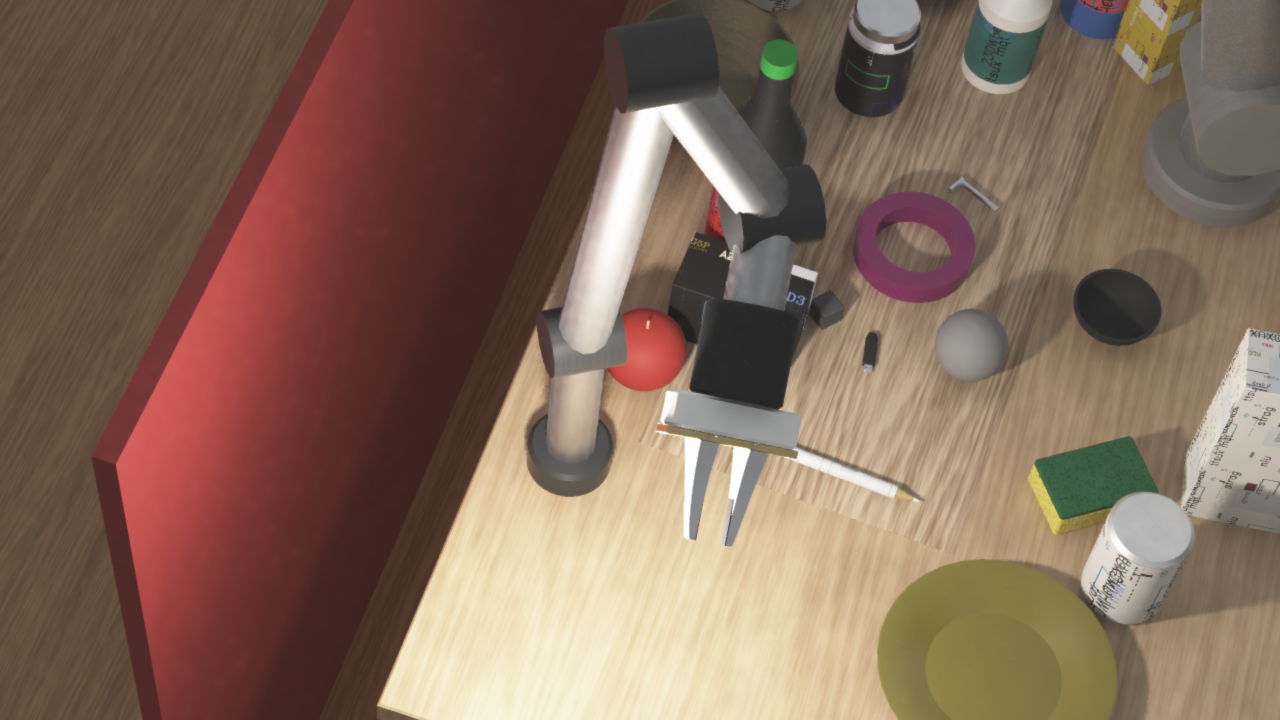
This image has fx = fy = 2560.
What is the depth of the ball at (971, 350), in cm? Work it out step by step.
Real span: about 6.5 cm
Edges: (971, 309), (971, 381)
Apparent span = 381 - 309 = 72 px
Depth = focal length * real span / apparent span = 2560 * 6.5 / 72 = 231.1 cm
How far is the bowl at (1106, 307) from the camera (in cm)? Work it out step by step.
Real span: about 8.0 cm
Edges: (1074, 307), (1160, 307)
Apparent span = 1160 - 1074 = 86 px
Depth = focal length * real span / apparent span = 2560 * 8.0 / 86 = 238.1 cm
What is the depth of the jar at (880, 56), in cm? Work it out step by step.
Real span: about 6.7 cm
Edges: (843, 48), (911, 63)
Apparent span = sqrt((911 - 843)^2 + (63 - 48)^2) = 70 px
Depth = focal length * real span / apparent span = 2560 * 6.7 / 70 = 245.0 cm
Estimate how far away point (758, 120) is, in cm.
220.7
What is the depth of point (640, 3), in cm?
364.4
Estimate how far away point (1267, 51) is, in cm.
230.0
